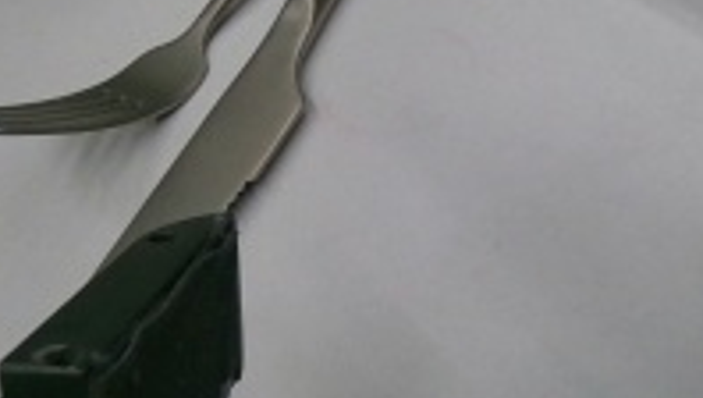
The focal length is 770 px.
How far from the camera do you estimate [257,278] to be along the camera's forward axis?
16.1 centimetres

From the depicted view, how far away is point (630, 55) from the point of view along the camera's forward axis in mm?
180

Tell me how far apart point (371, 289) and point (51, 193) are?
8.4 centimetres

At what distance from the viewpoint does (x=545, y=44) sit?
0.19 m

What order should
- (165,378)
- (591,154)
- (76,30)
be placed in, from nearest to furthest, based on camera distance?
(165,378) → (591,154) → (76,30)

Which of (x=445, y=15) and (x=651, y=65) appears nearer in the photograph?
(x=651, y=65)

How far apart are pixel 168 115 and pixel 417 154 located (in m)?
0.07

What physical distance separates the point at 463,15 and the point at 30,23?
0.418 feet

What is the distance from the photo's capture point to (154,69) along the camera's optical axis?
20.9cm

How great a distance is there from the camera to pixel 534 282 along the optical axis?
147 mm

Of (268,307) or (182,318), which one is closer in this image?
(182,318)

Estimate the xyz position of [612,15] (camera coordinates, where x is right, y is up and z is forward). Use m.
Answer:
(0.066, 0.046, 0.189)

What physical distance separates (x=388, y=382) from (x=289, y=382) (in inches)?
0.73

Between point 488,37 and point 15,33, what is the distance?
0.14m

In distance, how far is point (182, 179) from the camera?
0.18m

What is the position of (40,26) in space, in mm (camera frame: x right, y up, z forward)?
(-89, 50, 235)

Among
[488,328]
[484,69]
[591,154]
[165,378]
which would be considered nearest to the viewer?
[165,378]

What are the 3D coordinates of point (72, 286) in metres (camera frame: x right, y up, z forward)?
(-0.058, -0.018, 0.170)

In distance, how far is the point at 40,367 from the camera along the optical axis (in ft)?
0.21

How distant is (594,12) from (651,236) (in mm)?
71

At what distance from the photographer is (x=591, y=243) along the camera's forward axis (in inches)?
5.88

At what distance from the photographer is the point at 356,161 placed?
176 millimetres

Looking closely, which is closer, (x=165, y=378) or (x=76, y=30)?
(x=165, y=378)
